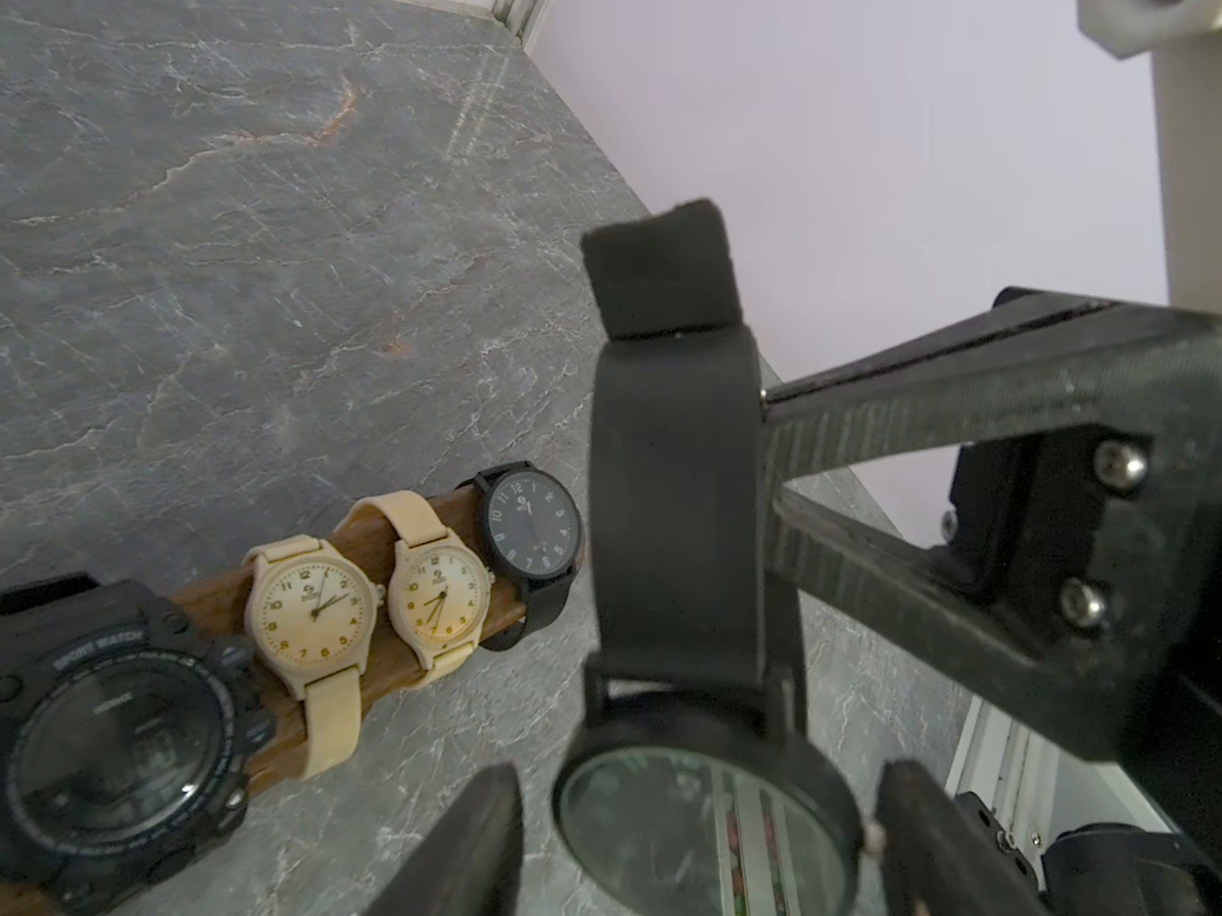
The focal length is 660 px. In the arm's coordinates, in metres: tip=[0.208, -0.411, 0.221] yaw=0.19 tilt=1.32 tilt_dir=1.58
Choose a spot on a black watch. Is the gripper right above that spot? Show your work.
Black watch: pixel (701, 840)
Going straight down, the gripper lands at: (688, 801)
Offset right in the picture ≈ -0.006 m
Offset up in the picture ≈ -0.008 m
Picture right, in the arm's axes = (cos(yaw), sin(yaw)) = (cos(0.19), sin(0.19)) = (0.982, 0.189)
Picture up, in the arm's axes = (-sin(yaw), cos(yaw)) = (-0.189, 0.982)
Move = offset right × picture right + offset up × picture up = -0.006 × (0.982, 0.189) + (-0.008) × (-0.189, 0.982) = (-0.004, -0.009) m
New position = tip + move = (0.208, -0.411) + (-0.004, -0.009) = (0.204, -0.420) m
Length of the move = √((-0.004)² + (-0.009)²) = 0.010 m
Lined up (within 0.02 m)? 0.010 < 0.02, so yes
